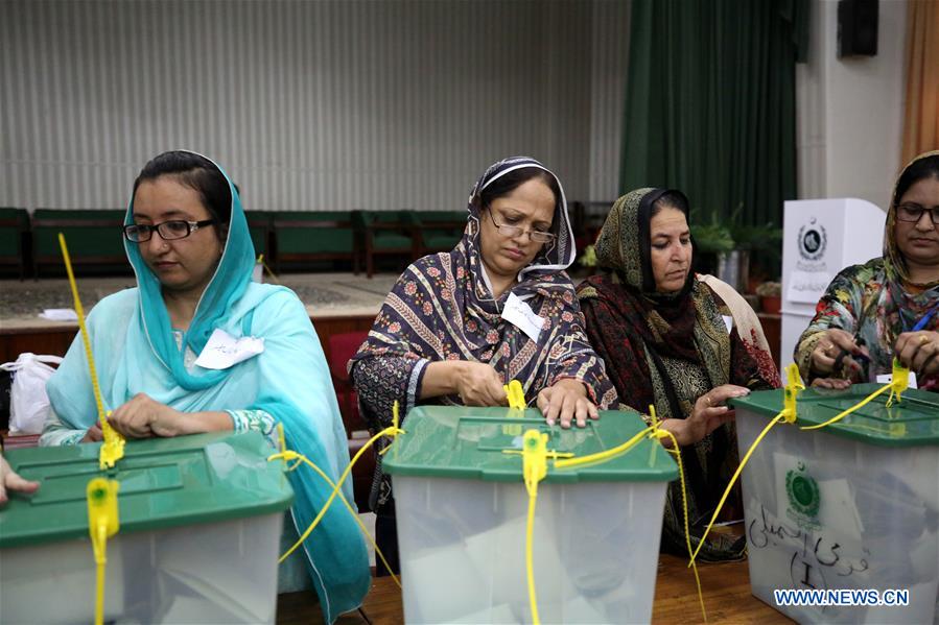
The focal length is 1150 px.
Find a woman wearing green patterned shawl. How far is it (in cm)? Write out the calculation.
Position in the image: (675, 352)
Opposite edges: (634, 192), (731, 558)
Size in the image = √((731 - 634)² + (558 - 192)²) = 379 px
True size ≈ 68.4 cm
Depth = focal length × true size / size in the image = 1150 × 68.4 / 379 = 207.5 cm
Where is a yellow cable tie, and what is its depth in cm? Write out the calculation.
Position in the image: (107, 431)
Opposite edges: (61, 233), (113, 464)
Size in the image = √((113 - 61)² + (464 - 233)²) = 237 px
True size ≈ 27.2 cm
Depth = focal length × true size / size in the image = 1150 × 27.2 / 237 = 132.0 cm
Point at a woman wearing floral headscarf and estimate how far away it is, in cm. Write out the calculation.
Position in the image: (487, 320)
Opposite edges: (380, 546), (559, 183)
Size in the image = √((559 - 380)² + (546 - 183)²) = 405 px
True size ≈ 67.1 cm
Depth = focal length × true size / size in the image = 1150 × 67.1 / 405 = 190.5 cm
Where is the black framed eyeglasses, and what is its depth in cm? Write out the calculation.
Position in the image: (164, 230)
Opposite edges: (124, 234), (214, 222)
Size in the image = √((214 - 124)² + (234 - 222)²) = 91 px
True size ≈ 13.2 cm
Depth = focal length × true size / size in the image = 1150 × 13.2 / 91 = 166.8 cm
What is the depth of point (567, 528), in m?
1.316
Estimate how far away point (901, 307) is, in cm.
197.4
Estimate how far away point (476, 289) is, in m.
1.934
